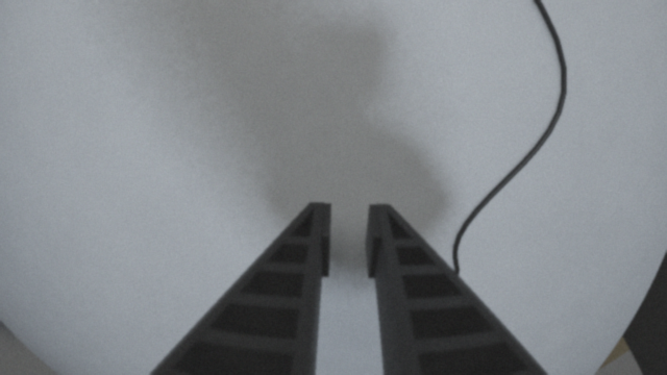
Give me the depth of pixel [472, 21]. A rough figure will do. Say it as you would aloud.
ninety-eight millimetres

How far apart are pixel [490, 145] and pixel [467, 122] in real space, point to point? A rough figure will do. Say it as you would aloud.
eighteen millimetres

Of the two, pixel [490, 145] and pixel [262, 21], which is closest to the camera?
pixel [262, 21]

